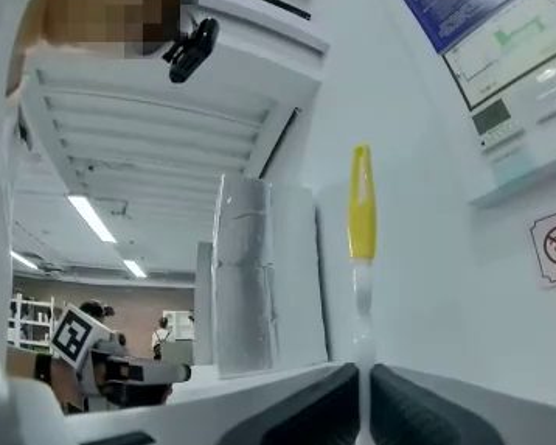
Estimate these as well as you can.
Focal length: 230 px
point-to-point distance the surface at [179, 307]–the surface at [542, 187] = 611.3cm
proximity winner the surface at [542, 187] vs the surface at [432, 238] = The surface at [542, 187]
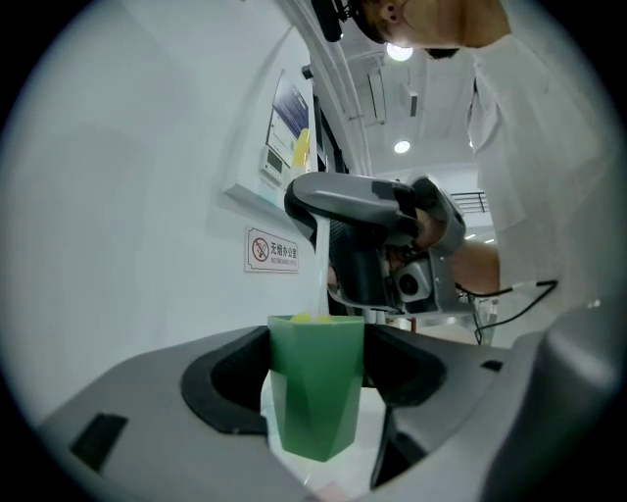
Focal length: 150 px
point-to-point distance the surface at [319, 123]–the surface at [341, 229] = 295.3cm
proximity winner the surface at [325, 216] vs the surface at [341, 229] = The surface at [325, 216]
